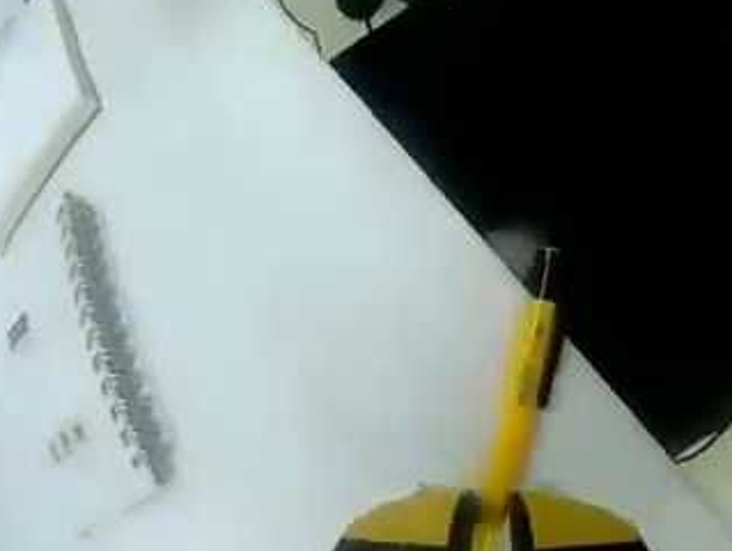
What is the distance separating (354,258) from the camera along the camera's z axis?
13.6 centimetres

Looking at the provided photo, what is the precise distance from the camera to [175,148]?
0.16 meters

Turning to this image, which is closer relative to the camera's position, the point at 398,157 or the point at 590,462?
the point at 590,462

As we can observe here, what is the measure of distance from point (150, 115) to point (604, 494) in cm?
19.8

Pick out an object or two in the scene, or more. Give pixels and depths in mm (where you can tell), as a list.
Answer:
- yellow pen (519, 396): 113 mm
- flat white tray (28, 118)

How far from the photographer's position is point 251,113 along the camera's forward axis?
0.504 ft

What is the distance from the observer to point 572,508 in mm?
91

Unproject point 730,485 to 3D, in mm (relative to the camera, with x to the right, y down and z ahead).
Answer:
(673, 428, 676)

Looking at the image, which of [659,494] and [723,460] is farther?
[723,460]

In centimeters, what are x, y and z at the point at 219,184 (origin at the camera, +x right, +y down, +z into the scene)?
(-4.9, -2.9, 15.3)

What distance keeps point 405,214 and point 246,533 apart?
0.11 metres

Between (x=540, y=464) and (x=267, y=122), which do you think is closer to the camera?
(x=540, y=464)

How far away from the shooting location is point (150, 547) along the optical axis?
14.6cm

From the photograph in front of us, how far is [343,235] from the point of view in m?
0.14

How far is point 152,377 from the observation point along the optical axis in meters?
0.15

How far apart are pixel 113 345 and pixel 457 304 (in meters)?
0.12

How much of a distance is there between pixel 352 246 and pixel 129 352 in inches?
3.52

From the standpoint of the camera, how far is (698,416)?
0.29 metres
